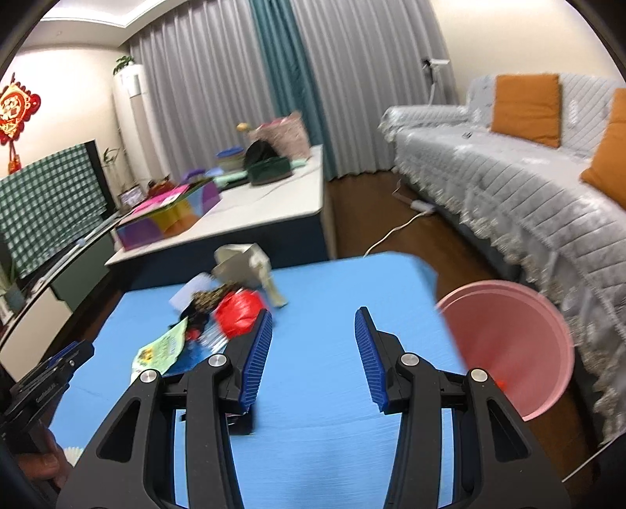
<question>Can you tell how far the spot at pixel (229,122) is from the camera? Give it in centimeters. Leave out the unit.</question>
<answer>189.4</answer>
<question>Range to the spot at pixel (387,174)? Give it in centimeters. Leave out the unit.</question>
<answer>199.3</answer>
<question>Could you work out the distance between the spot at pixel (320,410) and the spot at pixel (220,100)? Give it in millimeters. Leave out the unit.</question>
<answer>2407</answer>
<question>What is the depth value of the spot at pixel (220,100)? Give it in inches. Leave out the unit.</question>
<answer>69.9</answer>
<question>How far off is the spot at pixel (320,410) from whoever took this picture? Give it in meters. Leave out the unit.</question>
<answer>0.209</answer>
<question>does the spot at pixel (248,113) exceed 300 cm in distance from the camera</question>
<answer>No</answer>
